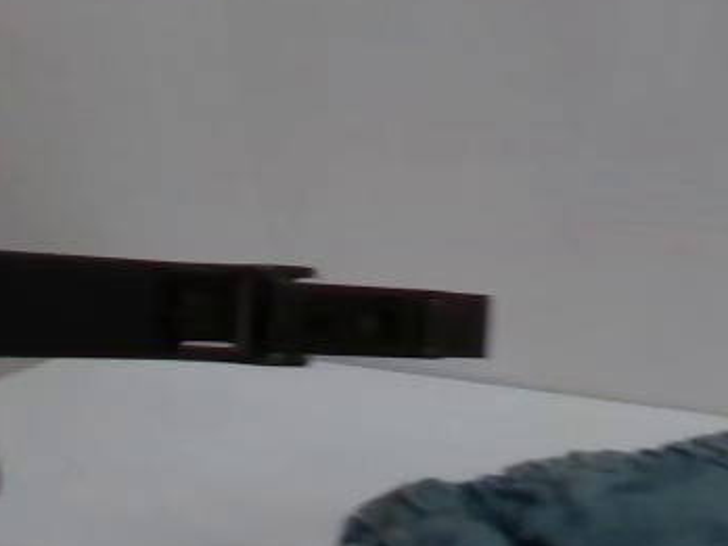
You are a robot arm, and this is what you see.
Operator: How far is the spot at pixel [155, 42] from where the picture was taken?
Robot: About 697 mm
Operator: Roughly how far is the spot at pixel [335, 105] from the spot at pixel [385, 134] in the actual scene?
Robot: About 34 mm
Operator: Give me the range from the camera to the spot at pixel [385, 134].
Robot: About 610 mm
